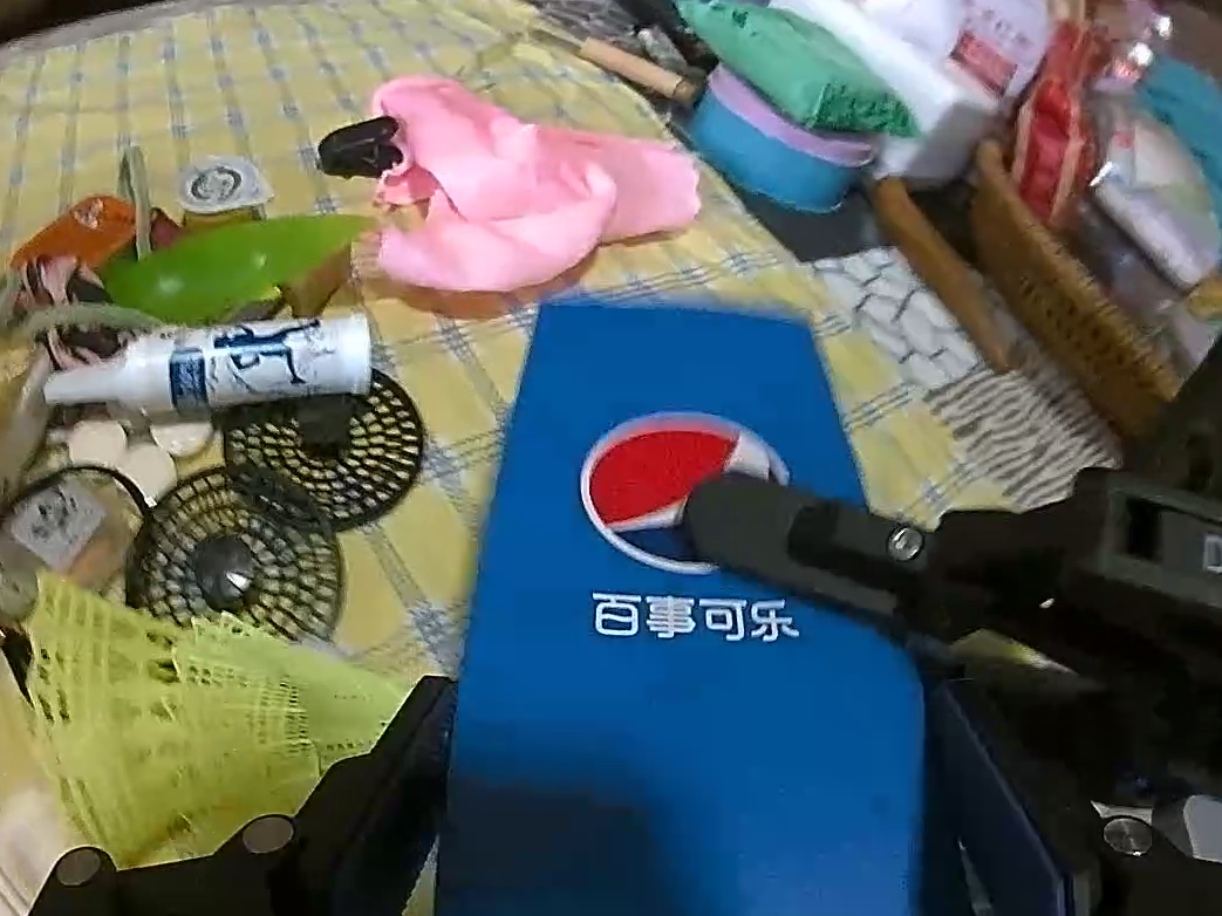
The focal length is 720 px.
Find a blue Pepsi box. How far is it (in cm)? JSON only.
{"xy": [685, 768], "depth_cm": 10.4}
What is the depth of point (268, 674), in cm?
13.4
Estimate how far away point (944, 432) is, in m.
0.320
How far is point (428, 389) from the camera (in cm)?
22.2
